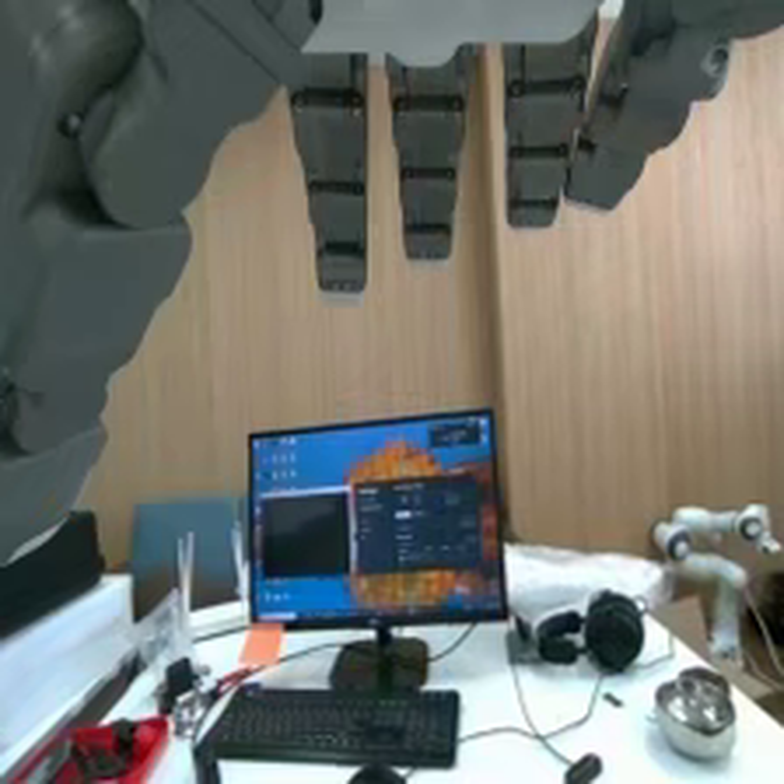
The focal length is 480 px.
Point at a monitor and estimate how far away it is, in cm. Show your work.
Location: (383, 526)
Endpoints: (251, 538), (499, 522)
Span in pixels = √((499 − 251)² + (538 − 522)²) = 249 px
True span ≈ 53.7 cm
Depth = focal length × true span / span in pixels = 480 × 53.7 / 249 = 103.5 cm
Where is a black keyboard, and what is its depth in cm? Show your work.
Location: (337, 729)
Endpoints: (219, 723), (457, 731)
Span in pixels = √((457 − 219)² + (731 − 723)²) = 238 px
True span ≈ 43.5 cm
Depth = focal length × true span / span in pixels = 480 × 43.5 / 238 = 87.7 cm
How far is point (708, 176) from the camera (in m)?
2.69
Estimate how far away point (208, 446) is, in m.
2.65
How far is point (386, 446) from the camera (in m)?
1.04
